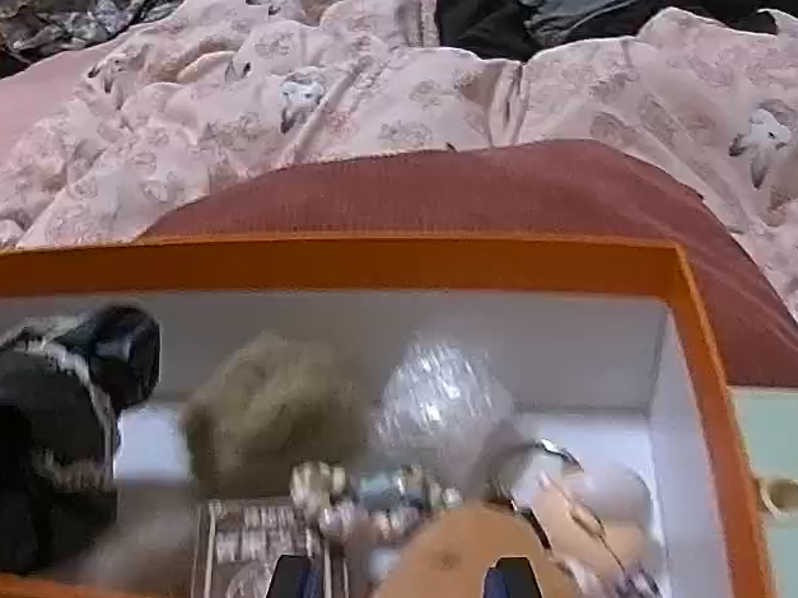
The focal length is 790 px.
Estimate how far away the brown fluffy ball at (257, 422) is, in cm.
23.2
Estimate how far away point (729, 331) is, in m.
0.284
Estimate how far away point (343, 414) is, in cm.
22.7
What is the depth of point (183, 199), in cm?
64.1
